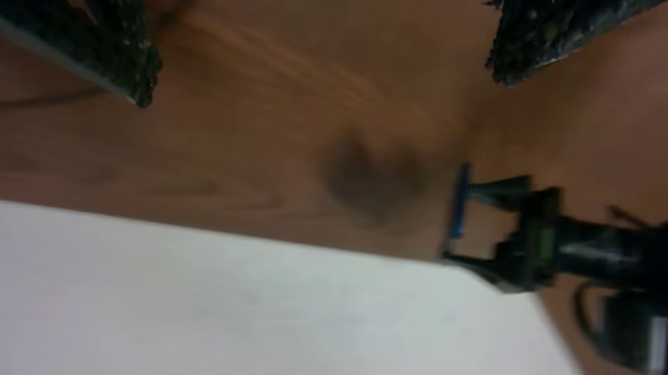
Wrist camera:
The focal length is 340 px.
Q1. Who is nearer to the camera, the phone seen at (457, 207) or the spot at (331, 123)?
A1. the phone seen at (457, 207)

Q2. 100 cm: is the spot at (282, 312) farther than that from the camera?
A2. no

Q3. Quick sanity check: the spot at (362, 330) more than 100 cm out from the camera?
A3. no

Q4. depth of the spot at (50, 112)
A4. 36.9 cm

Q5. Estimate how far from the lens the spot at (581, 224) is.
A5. 32.0 cm

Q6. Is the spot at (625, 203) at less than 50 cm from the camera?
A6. no

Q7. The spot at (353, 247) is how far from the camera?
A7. 69.1 cm

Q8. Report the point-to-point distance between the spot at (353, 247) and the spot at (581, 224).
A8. 43.0 cm

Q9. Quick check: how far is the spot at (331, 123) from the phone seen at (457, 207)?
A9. 21.3 cm

